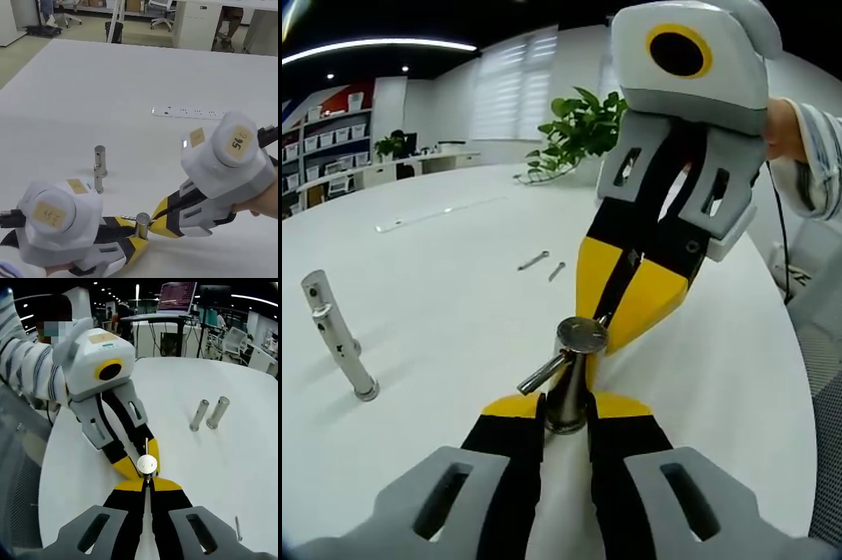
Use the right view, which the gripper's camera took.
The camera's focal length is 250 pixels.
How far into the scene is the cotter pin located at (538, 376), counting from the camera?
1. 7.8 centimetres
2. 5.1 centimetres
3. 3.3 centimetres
1. 7.8 centimetres

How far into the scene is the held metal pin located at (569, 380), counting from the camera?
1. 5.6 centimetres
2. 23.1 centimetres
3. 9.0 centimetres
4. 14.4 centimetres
3. 9.0 centimetres

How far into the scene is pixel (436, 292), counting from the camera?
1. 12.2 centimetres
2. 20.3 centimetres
2. 20.3 centimetres

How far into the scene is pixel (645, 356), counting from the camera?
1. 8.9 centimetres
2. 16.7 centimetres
2. 16.7 centimetres

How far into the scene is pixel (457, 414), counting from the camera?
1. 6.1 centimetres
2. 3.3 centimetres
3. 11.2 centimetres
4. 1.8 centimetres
3. 11.2 centimetres

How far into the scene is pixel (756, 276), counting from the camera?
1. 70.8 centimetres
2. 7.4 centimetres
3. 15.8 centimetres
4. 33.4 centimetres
4. 33.4 centimetres

